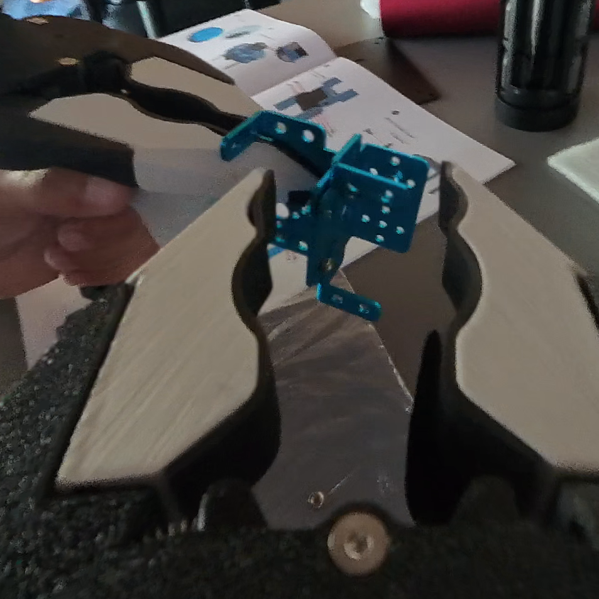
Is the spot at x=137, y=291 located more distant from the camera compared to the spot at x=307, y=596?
yes
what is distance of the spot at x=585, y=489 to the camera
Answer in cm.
Maybe 6.1 cm.
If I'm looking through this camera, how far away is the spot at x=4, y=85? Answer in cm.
17.7 cm.
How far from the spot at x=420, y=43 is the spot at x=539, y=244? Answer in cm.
Estimated: 39.7 cm.
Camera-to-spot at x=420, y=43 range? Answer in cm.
The depth is 41.6 cm.
